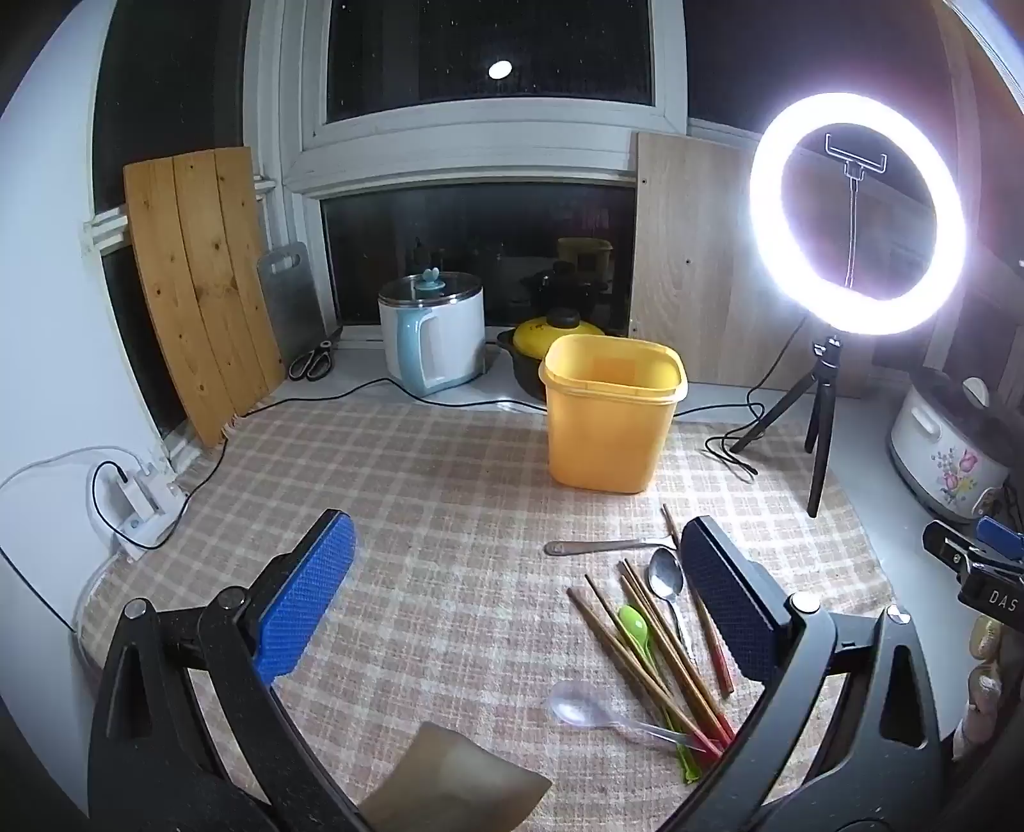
Approaching the white kettle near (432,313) to sweep it apart from the green spoon near (631,619): come at it from the left or right, in camera terms?
Right
By the rule that equal-sized things look smaller with distance, which of two equal-sized objects at these positions would seem smallest, the white kettle or the metal spoon near (666,579)?
The white kettle
If the green spoon near (631,619) were perfectly sharp in this shot, would any blur on the white kettle come from it being behind the focus or in front of the focus?
Behind the focus
Would the claim 'the green spoon near (631,619) sits to the left of the white kettle from the camera's view' be a mistake?
Yes
With y pointing up, when moving the mouse from the white kettle to the green spoon near (631,619), is the vertical offset negative or positive?
Negative
